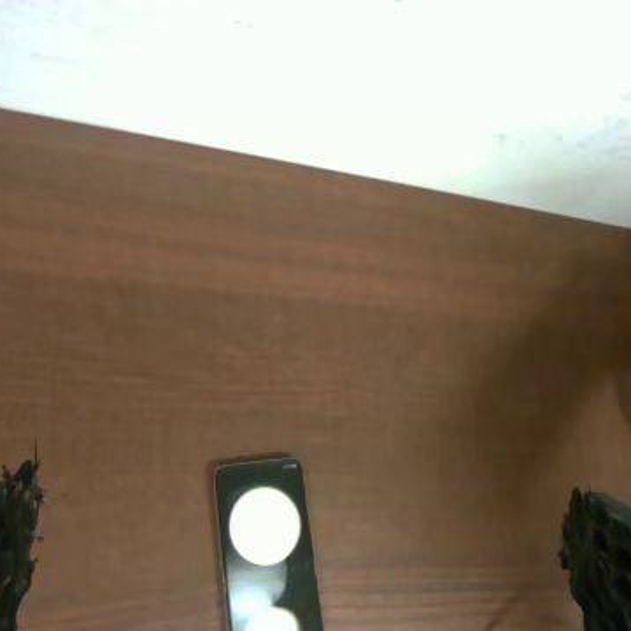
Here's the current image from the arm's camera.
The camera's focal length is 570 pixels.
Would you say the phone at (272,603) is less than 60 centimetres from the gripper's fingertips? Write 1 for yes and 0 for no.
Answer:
1
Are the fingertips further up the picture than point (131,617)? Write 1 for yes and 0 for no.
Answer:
1
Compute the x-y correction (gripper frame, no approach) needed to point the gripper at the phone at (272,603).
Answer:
2.8 centimetres to the left / 30.3 centimetres down
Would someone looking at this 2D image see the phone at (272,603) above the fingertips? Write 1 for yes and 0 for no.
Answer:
0
